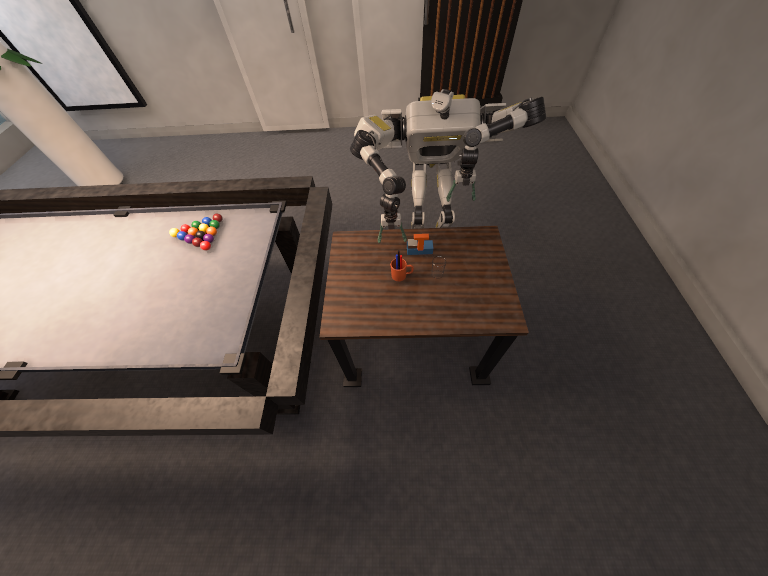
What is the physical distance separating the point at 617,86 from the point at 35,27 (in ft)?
19.142

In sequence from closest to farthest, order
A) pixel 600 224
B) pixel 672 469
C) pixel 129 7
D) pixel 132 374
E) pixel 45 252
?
pixel 672 469 < pixel 45 252 < pixel 132 374 < pixel 600 224 < pixel 129 7

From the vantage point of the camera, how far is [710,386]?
194.0cm

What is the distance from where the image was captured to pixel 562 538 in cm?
156.3

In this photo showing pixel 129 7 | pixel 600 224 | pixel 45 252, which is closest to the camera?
pixel 45 252

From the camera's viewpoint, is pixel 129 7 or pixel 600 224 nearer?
pixel 600 224

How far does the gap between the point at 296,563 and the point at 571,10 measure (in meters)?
4.964

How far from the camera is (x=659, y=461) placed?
5.671ft

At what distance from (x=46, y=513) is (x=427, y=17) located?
15.246 feet

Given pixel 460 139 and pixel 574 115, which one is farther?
pixel 574 115

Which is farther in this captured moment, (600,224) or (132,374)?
(600,224)

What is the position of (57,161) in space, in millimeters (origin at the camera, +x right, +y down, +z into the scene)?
(-3255, -1261, 3017)

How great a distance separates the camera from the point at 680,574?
146.8cm

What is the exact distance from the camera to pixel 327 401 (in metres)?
2.006

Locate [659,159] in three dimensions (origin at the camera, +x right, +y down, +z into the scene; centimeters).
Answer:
(231.0, -107.8, 253.7)

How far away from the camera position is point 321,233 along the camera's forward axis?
1.758 m

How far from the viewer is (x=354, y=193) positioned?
3.179 m

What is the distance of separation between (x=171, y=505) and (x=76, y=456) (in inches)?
29.76

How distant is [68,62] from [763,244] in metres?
6.300

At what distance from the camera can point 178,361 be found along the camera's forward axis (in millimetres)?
1380

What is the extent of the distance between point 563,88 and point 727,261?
2.661 m

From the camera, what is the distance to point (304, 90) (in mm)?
3471

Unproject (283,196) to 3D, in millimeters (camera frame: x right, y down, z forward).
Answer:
(-678, -617, 2042)
